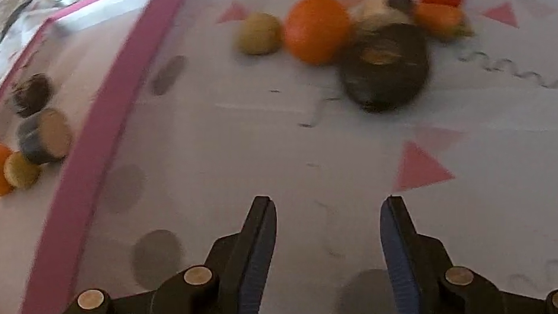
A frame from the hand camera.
Does the dark fruit at (386, 65) have a width above 0.83 in?
yes
Does the dark fruit at (386, 65) have to shift right or left so it's in the horizontal middle of the photo?
left
